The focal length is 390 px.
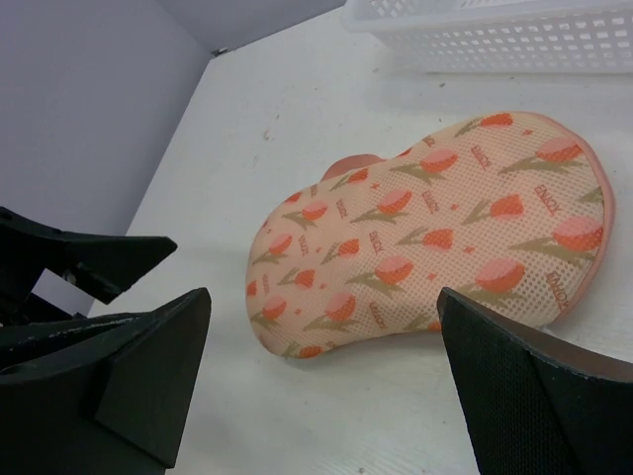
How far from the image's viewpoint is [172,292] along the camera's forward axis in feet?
1.803

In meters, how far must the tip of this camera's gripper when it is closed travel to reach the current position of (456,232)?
0.158

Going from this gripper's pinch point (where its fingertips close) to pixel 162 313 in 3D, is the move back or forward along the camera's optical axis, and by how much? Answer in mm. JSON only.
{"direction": "back", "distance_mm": 33}

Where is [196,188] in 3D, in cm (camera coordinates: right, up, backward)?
(-20.8, 8.9, -62.9)

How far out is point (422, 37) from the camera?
1.127ft

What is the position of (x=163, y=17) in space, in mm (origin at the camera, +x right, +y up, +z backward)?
(-332, 467, -794)

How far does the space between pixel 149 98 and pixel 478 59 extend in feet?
2.203

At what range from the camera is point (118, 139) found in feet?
2.443

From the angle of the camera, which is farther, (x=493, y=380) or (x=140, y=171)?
(x=140, y=171)

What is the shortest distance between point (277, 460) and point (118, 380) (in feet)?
0.992

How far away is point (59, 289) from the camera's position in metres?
0.674

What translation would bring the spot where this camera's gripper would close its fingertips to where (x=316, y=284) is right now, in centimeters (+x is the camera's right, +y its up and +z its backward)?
(-0.5, -1.6, -17.6)

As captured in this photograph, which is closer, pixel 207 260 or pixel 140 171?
pixel 207 260

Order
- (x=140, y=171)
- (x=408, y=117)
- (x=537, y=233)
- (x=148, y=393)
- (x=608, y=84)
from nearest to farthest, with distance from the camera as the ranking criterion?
1. (x=148, y=393)
2. (x=537, y=233)
3. (x=608, y=84)
4. (x=408, y=117)
5. (x=140, y=171)

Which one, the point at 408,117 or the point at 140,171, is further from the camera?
the point at 140,171

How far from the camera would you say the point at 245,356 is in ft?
1.357

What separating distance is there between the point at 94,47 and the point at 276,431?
735 mm

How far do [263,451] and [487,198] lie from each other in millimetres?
291

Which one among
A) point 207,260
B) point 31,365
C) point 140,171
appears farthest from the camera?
point 140,171

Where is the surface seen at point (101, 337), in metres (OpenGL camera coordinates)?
(-0.056, -0.024, -0.097)

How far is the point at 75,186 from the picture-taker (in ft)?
2.278

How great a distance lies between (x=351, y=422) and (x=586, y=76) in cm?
34.2

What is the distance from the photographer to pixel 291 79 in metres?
0.595

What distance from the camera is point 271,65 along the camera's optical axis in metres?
0.653

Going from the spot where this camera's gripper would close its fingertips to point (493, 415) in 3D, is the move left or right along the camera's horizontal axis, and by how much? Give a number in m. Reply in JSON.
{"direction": "right", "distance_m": 0.045}

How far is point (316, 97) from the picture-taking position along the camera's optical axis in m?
0.535

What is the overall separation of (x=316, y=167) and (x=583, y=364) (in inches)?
16.27
